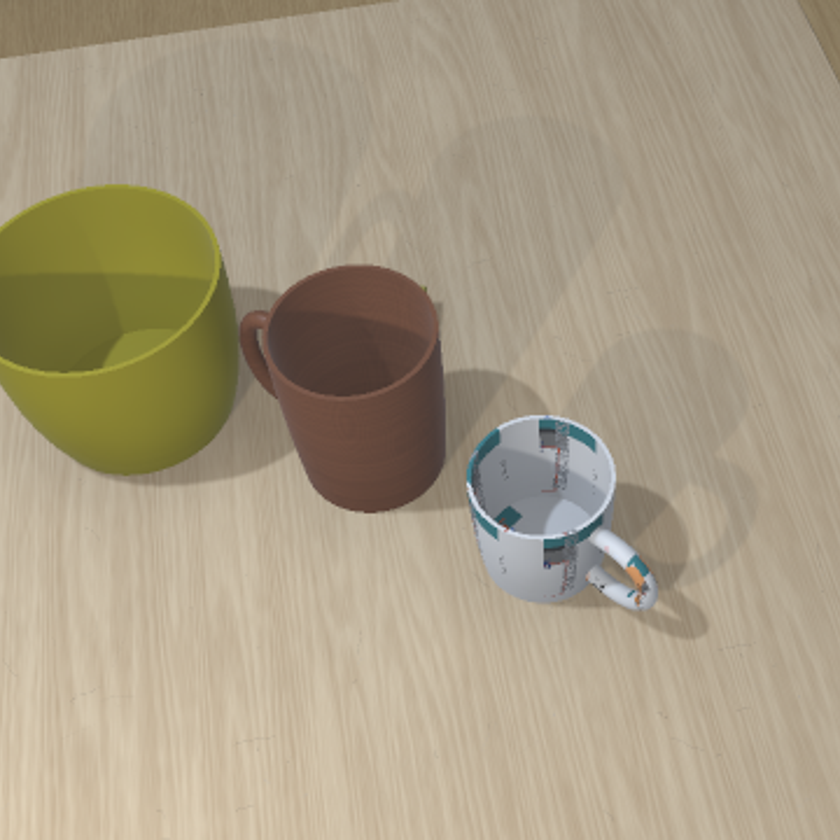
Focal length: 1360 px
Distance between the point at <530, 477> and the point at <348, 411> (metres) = 0.118 meters
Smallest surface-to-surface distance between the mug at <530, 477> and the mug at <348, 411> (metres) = 0.034 meters
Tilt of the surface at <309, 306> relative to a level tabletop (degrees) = 89 degrees
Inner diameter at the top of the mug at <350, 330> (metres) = 0.084 meters
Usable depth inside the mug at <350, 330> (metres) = 0.104 meters
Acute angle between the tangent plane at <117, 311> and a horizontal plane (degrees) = 76 degrees
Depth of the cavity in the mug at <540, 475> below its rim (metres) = 0.068 meters
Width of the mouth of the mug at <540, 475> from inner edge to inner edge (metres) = 0.070 meters
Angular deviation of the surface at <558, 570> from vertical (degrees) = 3 degrees
